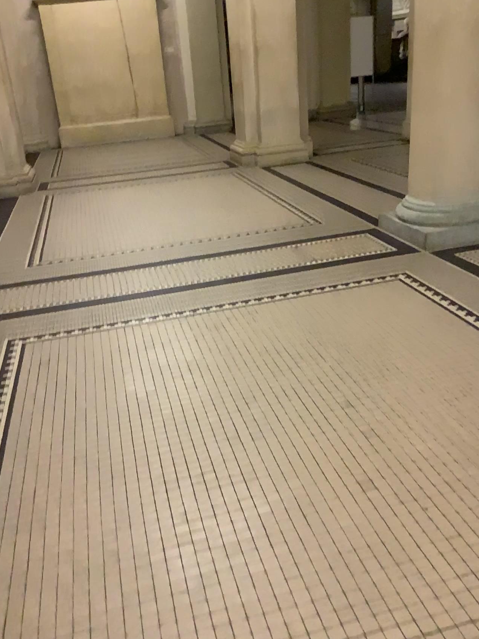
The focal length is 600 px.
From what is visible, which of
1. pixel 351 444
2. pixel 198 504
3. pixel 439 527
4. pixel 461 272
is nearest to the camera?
pixel 439 527

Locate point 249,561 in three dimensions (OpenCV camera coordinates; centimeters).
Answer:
(3, 69, 174)

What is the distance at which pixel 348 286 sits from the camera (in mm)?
3694

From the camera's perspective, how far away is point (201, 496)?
6.61ft

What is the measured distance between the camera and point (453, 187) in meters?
4.20

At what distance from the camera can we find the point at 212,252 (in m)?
4.48

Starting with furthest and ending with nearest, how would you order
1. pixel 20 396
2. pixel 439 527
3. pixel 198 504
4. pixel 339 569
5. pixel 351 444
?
1. pixel 20 396
2. pixel 351 444
3. pixel 198 504
4. pixel 439 527
5. pixel 339 569

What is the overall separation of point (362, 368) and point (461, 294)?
3.37 ft

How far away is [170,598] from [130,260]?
3115 millimetres

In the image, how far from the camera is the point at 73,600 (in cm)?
166

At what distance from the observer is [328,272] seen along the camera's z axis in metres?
3.94

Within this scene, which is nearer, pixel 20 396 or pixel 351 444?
pixel 351 444

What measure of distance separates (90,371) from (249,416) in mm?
927

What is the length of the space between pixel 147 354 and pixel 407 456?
1.47 meters

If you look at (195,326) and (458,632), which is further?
(195,326)

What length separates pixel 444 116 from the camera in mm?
4022

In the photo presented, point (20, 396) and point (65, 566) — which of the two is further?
point (20, 396)

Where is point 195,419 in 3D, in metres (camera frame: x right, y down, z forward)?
(-0.18, 0.41, 2.46)

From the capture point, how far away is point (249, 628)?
60.4 inches

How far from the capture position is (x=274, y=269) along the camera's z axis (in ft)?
13.4

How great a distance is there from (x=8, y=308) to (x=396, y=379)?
248cm

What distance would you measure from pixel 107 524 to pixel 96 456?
39 cm

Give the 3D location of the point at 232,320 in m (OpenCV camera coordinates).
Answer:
(-0.04, 0.00, 3.39)
